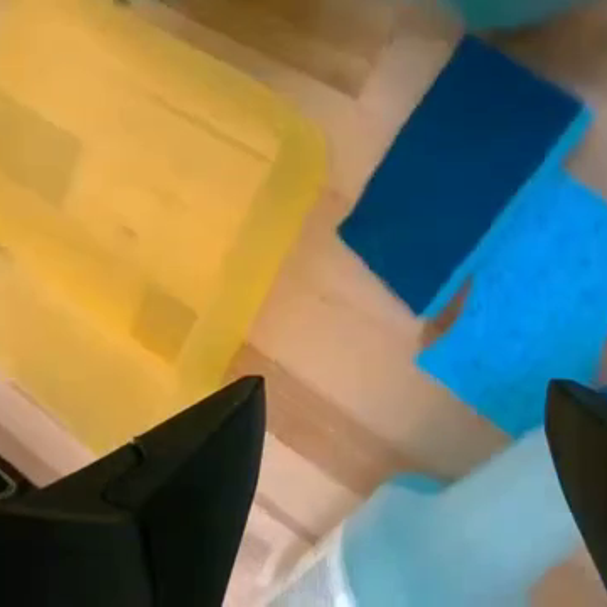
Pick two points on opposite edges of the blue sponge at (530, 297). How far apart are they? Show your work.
Actual size ≈ 5.9 cm
Opposite edges: (482, 263), (602, 348)
Size in the image = sqrt((602 - 482)^2 + (348 - 263)^2) = 147 px
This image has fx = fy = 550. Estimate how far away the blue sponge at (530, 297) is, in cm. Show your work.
Depth = focal length * actual size / size in the image = 550 * 5.9 / 147 = 22.1 cm
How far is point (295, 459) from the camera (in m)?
0.30
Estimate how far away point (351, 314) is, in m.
0.27
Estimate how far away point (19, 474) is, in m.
0.38
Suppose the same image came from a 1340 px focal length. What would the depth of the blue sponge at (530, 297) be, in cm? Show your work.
Depth = focal length * actual size / size in the image = 1340 * 5.9 / 147 = 53.8 cm
